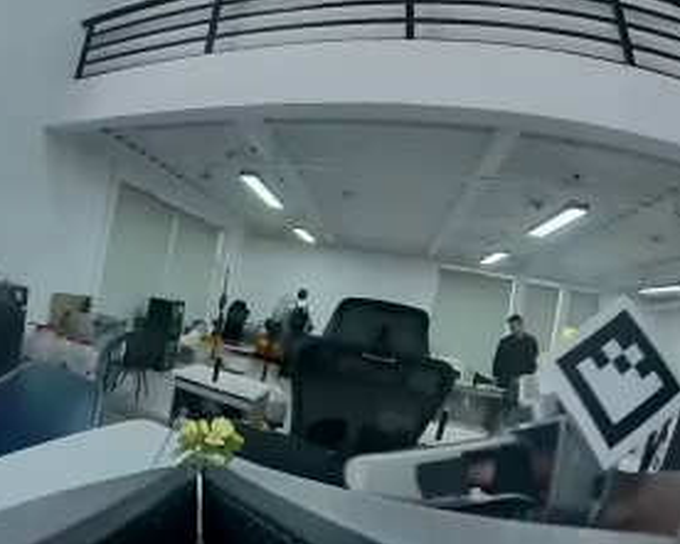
Operator: The surface at (250,38) from the surface at (301,8), distance?
Robot: 0.45 metres.
Operator: Is the surface at (476,94) less than 3 metres out from the lens?
Robot: Yes.
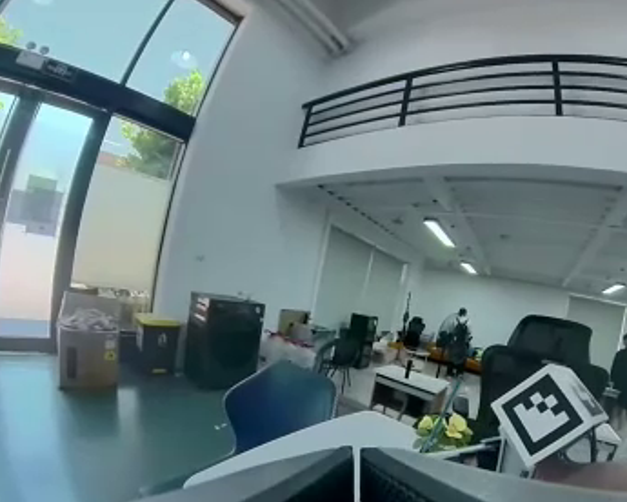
Operator: The surface at (557,417) from the surface at (409,222), distance?
Robot: 4.78 metres.
Operator: Is the surface at (507,257) less than 2 metres out from the lens?
Robot: No.
